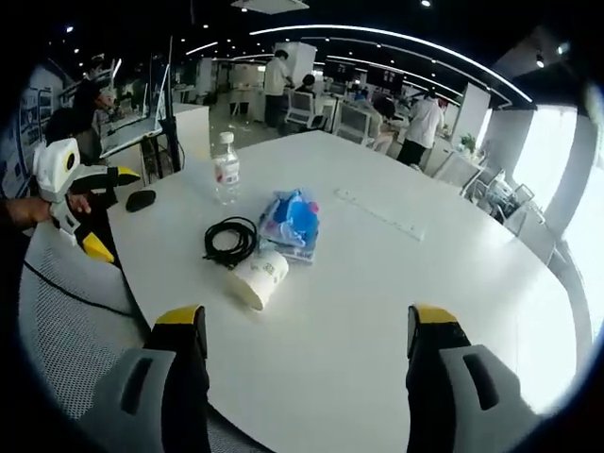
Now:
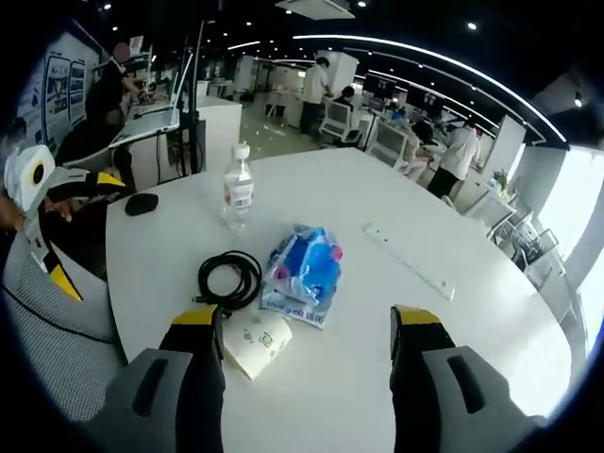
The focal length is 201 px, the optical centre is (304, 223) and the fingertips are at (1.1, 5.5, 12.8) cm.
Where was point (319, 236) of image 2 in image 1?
[297, 196]
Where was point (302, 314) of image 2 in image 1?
[293, 253]
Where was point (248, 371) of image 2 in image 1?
[260, 296]
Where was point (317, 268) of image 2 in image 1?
[299, 219]
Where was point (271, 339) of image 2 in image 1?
[272, 268]
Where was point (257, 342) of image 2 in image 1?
[262, 270]
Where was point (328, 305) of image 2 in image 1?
[313, 246]
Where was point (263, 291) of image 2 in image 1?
[259, 243]
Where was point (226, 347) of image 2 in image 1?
[240, 280]
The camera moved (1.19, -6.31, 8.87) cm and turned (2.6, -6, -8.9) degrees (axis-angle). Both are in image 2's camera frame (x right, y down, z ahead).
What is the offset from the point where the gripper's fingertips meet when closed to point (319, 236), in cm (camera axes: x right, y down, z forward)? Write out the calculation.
Match in image 1: (297, 196)
Lens distortion: small
Without the rotation = (297, 196) rotated by (-2.6, 6, 8.9) degrees = (322, 206)
Disparity in y = 206 - 236 = -30 px
Pixels from centre = 206 - 223 = -17 px
Depth = (focal length * move down - pixels from centre * move ahead) / disparity = (201 * (-6.31) - (-17) * 8.87) / (-30) = (-1268.31 - (-150.79)) / (-30) = -1117.52 / (-30) = 37.3 cm
Right of the camera = (x - centre x) * depth / focal length = (319 - 304) * 37.3 / 201 = 2.8 cm
Down from the camera = (y - centre y) * depth / focal length = (236 - 223) * 37.3 / 201 = 2.4 cm
From the fingertips = (right, down, depth) - fingertips = (2.8, 2.4, 37.3) - (1.1, 5.5, 12.8) = (1.7, -3.1, 24.5) cm
Between the fingers? no
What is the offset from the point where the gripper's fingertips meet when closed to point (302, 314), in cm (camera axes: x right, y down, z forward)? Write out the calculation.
Match in image 1: (293, 253)
Lens distortion: too large to triangulate
Estimated depth: about 27.5 cm
Right of the camera: about -0.3 cm
Down from the camera: about 13.5 cm
From the fingertips = (right, down, depth) - fingertips = (-0.3, 13.5, 27.5) - (1.1, 5.5, 12.8) = (-1.4, 8.0, 14.7) cm
Between the fingers? no
